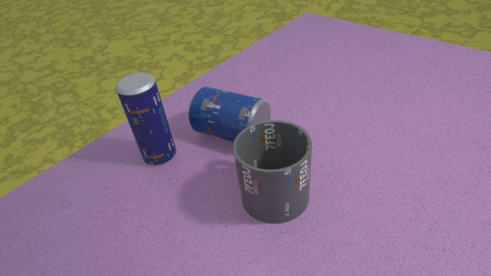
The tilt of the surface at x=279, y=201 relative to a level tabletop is 89°.
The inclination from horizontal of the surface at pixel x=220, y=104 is 28°.
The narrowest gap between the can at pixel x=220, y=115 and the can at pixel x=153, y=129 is 33 mm.
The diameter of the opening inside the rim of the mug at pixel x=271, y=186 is 84 mm.
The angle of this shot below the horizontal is 39°.
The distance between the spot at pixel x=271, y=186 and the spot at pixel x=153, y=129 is 199 mm.
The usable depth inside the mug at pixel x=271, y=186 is 90 mm.
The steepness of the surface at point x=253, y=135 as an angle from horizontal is 89°.
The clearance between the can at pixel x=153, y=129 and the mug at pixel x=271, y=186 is 119 mm.
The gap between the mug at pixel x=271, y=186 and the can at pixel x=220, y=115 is 16 mm.
